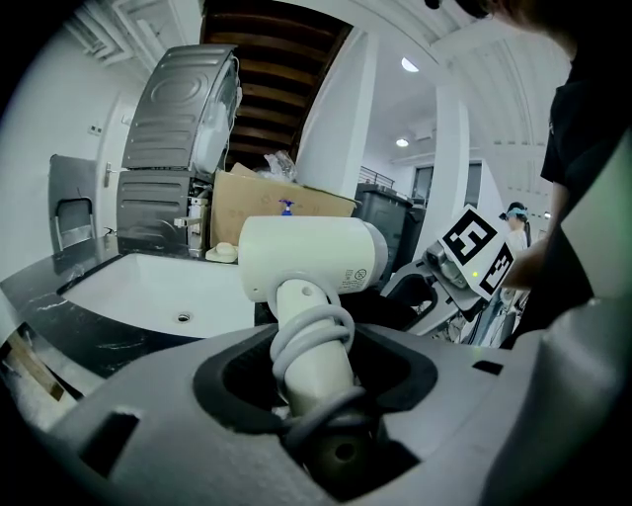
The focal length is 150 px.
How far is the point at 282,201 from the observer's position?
0.436 meters

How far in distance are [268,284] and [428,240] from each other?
1.384 meters

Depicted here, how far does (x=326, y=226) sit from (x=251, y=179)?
1.508 feet

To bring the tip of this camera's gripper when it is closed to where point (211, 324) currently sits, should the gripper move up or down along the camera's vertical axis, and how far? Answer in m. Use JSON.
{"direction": "down", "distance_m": 0.147}

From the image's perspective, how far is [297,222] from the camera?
4.14 inches

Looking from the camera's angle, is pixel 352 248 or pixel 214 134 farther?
pixel 214 134

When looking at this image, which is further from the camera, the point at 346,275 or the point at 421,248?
the point at 421,248

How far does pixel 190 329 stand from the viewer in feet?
1.025

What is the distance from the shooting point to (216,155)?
2.435 feet

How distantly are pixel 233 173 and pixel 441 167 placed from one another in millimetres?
1513

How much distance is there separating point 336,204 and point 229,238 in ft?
1.383

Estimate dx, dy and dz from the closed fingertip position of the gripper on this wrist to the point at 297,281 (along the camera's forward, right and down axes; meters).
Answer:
(-0.014, -0.021, -0.034)

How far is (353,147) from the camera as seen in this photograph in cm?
74.5

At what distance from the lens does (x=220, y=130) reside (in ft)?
2.187

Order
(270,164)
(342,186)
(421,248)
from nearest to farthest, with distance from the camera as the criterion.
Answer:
(270,164) < (342,186) < (421,248)

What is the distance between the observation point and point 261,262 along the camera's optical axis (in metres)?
0.096

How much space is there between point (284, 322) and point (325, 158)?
4.172ft

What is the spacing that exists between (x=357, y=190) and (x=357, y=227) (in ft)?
3.519

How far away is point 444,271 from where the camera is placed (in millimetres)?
149

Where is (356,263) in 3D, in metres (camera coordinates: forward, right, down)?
(0.107, 0.029, 0.009)

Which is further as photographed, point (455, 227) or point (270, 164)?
point (270, 164)

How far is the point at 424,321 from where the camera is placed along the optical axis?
0.151 meters

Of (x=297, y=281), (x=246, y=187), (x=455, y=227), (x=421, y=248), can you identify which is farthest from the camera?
(x=421, y=248)

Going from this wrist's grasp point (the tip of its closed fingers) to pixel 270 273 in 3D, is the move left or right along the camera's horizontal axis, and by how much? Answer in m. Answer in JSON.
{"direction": "left", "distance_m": 0.040}

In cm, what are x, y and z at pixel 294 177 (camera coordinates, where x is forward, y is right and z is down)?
(63.9, -10.4, -34.1)

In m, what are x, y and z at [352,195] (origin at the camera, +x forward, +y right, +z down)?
(0.825, 0.202, -0.328)

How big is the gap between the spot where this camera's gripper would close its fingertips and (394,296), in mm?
156
